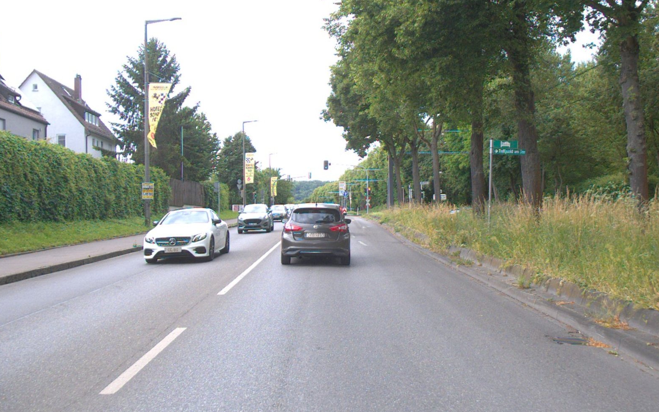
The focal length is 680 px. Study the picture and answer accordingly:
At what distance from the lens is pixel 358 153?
5215 cm

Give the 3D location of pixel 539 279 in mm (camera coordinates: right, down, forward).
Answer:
(3613, 1208, 11663)

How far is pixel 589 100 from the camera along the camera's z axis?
143ft

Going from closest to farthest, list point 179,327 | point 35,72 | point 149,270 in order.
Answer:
point 179,327
point 149,270
point 35,72

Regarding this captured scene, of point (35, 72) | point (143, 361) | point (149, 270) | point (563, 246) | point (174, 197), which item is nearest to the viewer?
point (143, 361)

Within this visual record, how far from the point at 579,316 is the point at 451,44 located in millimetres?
10956

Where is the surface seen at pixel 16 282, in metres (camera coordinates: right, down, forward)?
(-6.82, 1.59, 14.95)

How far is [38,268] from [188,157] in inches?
1761

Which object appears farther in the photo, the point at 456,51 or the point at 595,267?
the point at 456,51

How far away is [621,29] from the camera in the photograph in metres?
12.7

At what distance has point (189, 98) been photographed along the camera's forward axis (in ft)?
195

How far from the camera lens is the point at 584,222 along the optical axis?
13.1m

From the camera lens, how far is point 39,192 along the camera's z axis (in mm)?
27080

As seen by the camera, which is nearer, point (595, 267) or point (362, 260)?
point (595, 267)

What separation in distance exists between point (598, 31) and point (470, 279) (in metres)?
5.35

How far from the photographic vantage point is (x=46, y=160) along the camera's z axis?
2784cm

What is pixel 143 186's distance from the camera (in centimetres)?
3693

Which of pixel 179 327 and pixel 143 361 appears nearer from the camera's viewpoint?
pixel 143 361

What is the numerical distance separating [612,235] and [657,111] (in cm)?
2947

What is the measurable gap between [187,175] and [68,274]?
143 ft

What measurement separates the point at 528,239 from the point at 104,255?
43.4 feet

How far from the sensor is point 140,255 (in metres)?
23.0

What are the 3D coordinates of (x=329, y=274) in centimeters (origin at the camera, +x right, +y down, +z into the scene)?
(1, 143, 1493)
